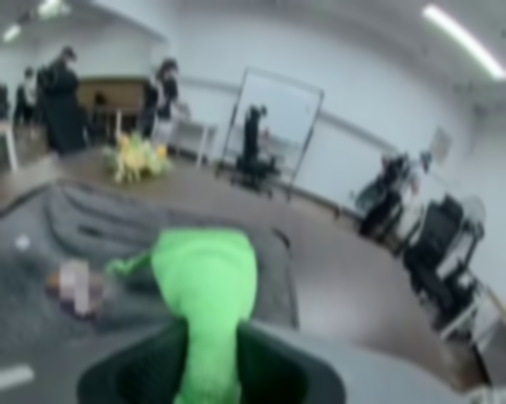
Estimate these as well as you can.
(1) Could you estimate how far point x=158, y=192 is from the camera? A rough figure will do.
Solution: 428 mm.
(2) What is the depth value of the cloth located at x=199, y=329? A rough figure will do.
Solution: 76 mm.
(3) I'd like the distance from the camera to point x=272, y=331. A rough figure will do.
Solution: 72 mm.
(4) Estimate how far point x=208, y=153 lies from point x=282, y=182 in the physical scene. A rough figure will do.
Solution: 1531 mm.
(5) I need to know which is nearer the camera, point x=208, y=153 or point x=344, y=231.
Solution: Point x=344, y=231.
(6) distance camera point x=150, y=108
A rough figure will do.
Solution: 2149 mm.
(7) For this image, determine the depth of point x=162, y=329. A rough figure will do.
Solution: 65 mm.
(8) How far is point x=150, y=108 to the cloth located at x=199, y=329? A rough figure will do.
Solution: 2791 mm.
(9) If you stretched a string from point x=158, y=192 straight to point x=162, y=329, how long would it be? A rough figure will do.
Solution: 421 mm.
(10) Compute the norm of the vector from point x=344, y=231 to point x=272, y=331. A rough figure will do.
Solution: 598 mm.
